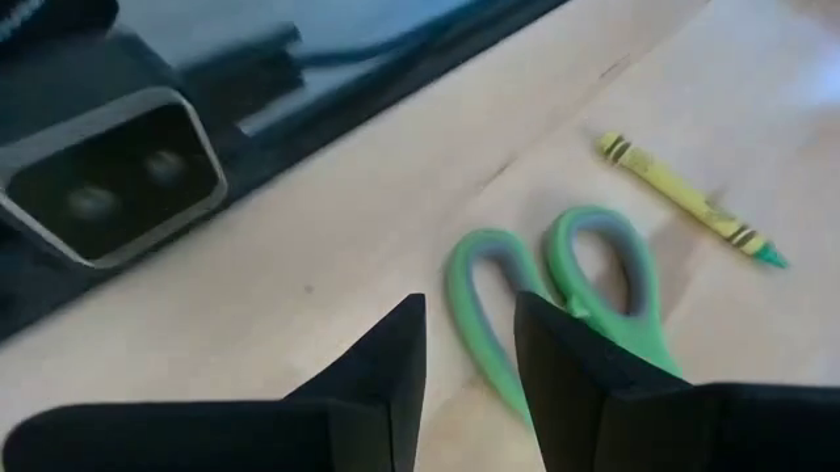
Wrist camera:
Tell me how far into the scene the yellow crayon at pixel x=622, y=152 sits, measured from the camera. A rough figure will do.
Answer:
~18 cm.
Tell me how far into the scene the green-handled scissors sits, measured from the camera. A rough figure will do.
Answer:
~14 cm.
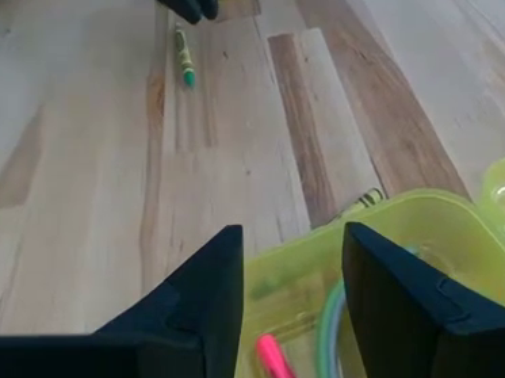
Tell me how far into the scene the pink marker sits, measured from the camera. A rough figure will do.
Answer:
~19 cm.
